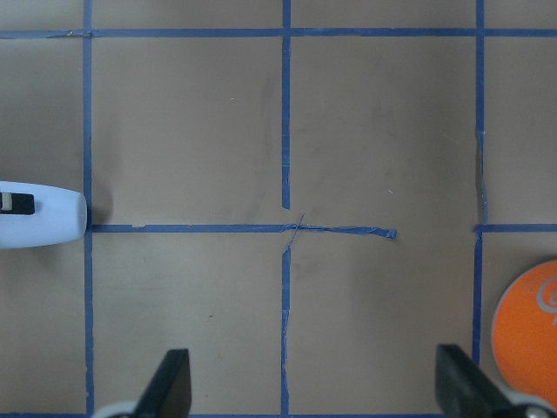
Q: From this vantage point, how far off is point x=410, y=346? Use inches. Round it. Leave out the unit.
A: 20
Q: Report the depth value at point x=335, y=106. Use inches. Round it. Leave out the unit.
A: 19
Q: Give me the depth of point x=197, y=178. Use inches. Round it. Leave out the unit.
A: 20
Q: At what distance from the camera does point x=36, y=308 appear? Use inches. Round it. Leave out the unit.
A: 20
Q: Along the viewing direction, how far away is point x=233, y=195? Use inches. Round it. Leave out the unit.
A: 20
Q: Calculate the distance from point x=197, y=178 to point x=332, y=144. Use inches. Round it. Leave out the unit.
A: 7
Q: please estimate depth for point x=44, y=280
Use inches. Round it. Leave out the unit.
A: 20
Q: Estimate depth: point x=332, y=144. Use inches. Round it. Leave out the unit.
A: 20
